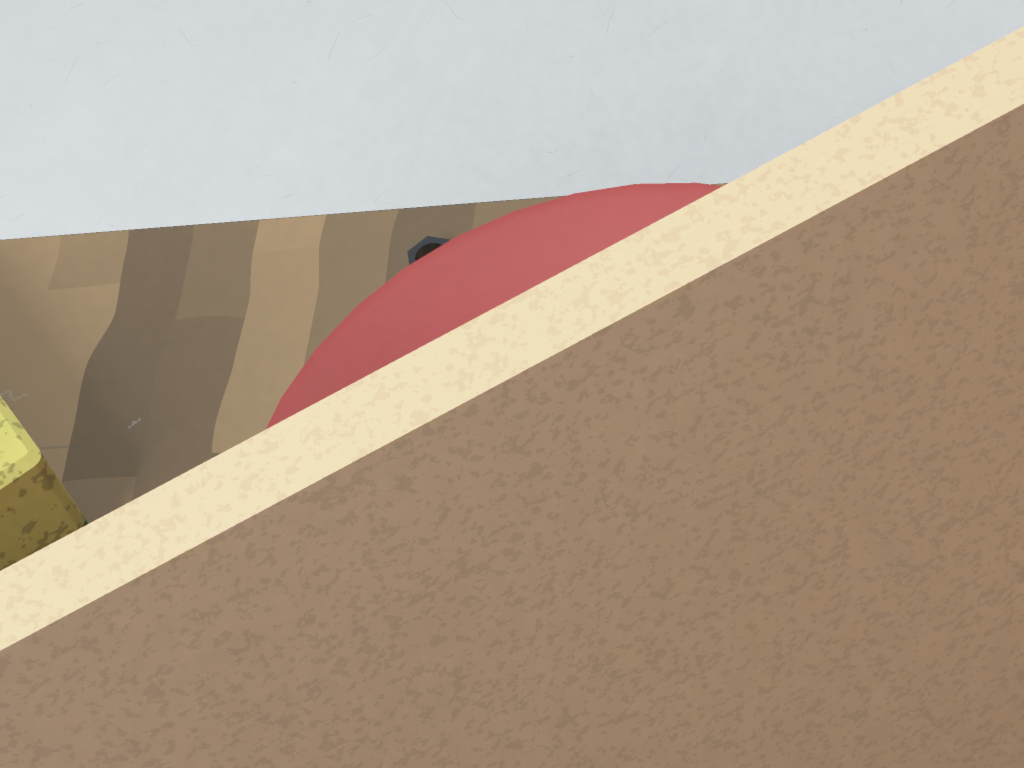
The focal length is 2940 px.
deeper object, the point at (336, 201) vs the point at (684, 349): the point at (336, 201)
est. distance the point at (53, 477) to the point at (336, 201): 43.9 inches
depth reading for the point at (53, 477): 23.2 inches
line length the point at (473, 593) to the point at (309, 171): 54.8 inches
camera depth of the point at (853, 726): 15.5 inches
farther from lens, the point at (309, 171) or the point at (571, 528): the point at (309, 171)
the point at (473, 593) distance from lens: 13.4 inches
